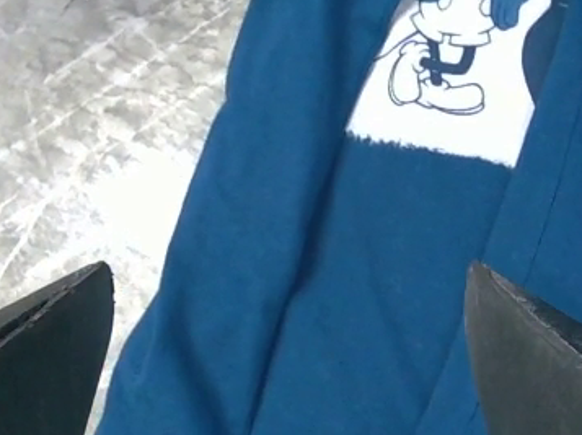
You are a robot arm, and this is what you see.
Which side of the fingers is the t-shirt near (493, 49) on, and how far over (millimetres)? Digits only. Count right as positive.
93

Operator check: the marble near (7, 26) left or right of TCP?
left

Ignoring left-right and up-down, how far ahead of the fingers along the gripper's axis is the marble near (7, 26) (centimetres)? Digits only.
26.9

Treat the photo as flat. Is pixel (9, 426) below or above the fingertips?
below

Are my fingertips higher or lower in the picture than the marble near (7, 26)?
lower

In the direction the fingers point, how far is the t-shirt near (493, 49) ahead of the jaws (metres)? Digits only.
0.173

